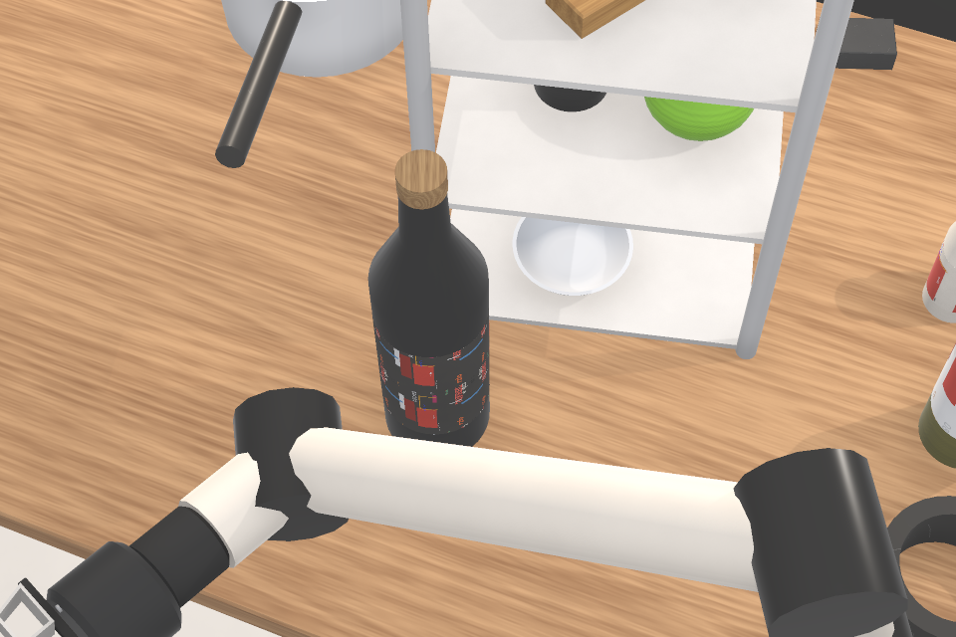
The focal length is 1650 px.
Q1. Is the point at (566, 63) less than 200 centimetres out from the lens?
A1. yes

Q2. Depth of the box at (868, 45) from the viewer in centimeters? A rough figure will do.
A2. 134 centimetres

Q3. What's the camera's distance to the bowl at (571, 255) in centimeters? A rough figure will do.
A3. 126 centimetres

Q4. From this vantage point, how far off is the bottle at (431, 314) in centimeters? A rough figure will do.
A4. 101 centimetres

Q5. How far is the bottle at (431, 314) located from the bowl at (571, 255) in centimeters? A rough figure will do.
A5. 26 centimetres

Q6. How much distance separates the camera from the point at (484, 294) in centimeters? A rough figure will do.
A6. 103 centimetres

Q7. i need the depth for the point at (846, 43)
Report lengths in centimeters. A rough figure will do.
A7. 134 centimetres

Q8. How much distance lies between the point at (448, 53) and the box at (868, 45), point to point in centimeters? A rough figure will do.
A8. 49 centimetres

